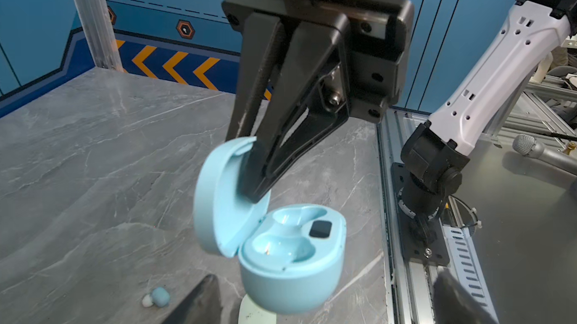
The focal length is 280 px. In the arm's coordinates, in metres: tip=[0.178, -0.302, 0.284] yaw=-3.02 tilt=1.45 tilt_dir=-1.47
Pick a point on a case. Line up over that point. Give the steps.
Case: pixel (285, 244)
Going straight down, the gripper lands at: (324, 295)
Gap right in the image ~ -0.016 m
Gap up in the image ~ 0.020 m
Image right, in the arm's axes = (cos(yaw), sin(yaw)) = (cos(-3.02), sin(-3.02)) = (-0.993, -0.121)
Image up, in the arm's axes = (-sin(yaw), cos(yaw)) = (0.121, -0.993)
Move = gap right * image right + gap up * image up = -0.016 * (-0.993, -0.121) + 0.020 * (0.121, -0.993) = (0.018, -0.018) m
Goal = tip + move = (0.178, -0.302) + (0.018, -0.018) = (0.196, -0.320) m
Distance to move = sqrt(0.018**2 + (-0.018)**2) = 0.025 m
Lined up already (within 0.02 m)? 0.025 >= 0.02, so no
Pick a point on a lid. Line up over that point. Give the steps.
Lid: pixel (227, 215)
Going straight down, the gripper lands at: (324, 295)
Gap right in the image ~ -0.039 m
Gap up in the image ~ 0.025 m
Image right, in the arm's axes = (cos(yaw), sin(yaw)) = (cos(-3.02), sin(-3.02)) = (-0.993, -0.121)
Image up, in the arm's axes = (-sin(yaw), cos(yaw)) = (0.121, -0.993)
Move = gap right * image right + gap up * image up = -0.039 * (-0.993, -0.121) + 0.025 * (0.121, -0.993) = (0.042, -0.020) m
Goal = tip + move = (0.178, -0.302) + (0.042, -0.020) = (0.220, -0.322) m
Distance to move = sqrt(0.042**2 + (-0.020)**2) = 0.047 m
Lined up already (within 0.02 m)? 0.047 >= 0.02, so no
